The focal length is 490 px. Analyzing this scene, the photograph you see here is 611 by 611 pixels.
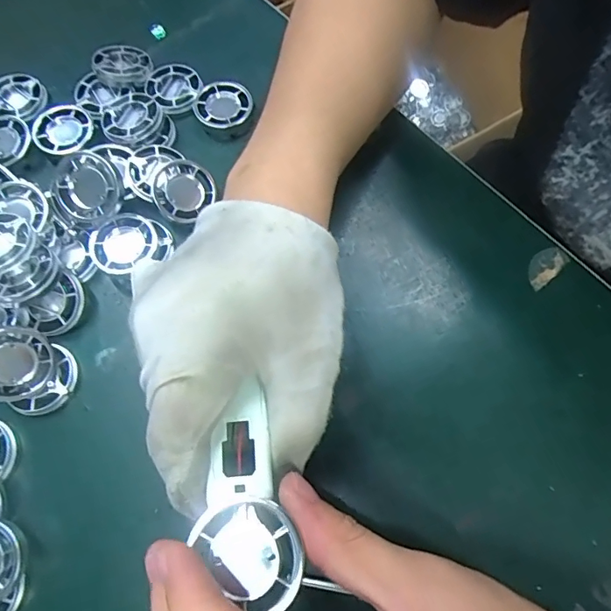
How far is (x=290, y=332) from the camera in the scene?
183mm

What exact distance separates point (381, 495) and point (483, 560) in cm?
5.6

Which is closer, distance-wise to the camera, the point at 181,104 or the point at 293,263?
the point at 293,263

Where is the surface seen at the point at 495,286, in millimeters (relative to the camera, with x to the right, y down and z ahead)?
(112, -11, 293)

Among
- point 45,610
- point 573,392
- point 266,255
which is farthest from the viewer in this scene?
point 573,392

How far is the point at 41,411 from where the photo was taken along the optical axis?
26.2cm

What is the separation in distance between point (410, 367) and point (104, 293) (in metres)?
0.186

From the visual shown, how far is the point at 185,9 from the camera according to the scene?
369 mm

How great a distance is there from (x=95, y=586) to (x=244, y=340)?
169mm

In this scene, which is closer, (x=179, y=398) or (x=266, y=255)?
(x=179, y=398)

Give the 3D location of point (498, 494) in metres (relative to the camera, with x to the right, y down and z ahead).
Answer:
(0.098, 0.096, 0.251)

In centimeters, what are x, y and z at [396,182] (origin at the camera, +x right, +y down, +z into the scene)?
(5.9, -8.1, 32.4)

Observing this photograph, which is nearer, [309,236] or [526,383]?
[309,236]

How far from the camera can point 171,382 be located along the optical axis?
16.5cm

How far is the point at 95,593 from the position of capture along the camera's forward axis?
0.800 feet

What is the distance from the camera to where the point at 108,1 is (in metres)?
0.384

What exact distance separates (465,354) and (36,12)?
1.324ft

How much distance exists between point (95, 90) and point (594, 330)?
14.01 inches

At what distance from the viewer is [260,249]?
190 millimetres

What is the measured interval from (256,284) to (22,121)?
253mm

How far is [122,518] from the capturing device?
25.6cm

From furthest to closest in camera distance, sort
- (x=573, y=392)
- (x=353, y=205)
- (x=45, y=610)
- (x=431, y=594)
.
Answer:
1. (x=353, y=205)
2. (x=573, y=392)
3. (x=45, y=610)
4. (x=431, y=594)

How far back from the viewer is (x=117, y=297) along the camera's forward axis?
29.6 centimetres
